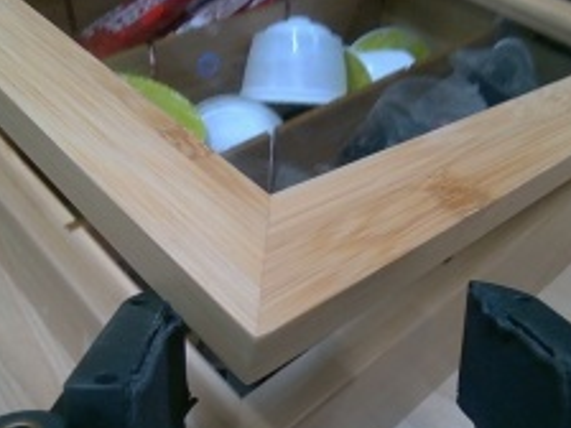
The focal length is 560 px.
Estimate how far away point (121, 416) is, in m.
0.066
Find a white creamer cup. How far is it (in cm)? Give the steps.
Location: (294, 72)
Edges: (248, 59), (342, 59)
Apparent size = 342 − 248 = 94 px
Real size ≈ 3.9 cm
Depth = focal length × real size / apparent size = 560 × 3.9 / 94 = 23.2 cm
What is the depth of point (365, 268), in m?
0.085
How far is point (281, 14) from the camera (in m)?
0.242
